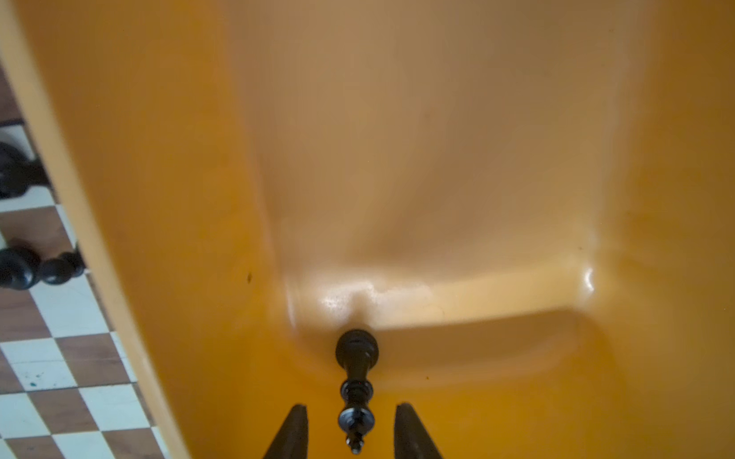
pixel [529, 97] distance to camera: 11.0 cm
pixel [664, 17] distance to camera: 10.1 cm
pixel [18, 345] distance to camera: 11.7 cm
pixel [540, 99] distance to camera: 11.0 cm
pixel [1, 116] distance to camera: 9.5 cm
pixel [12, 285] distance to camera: 10.1 cm
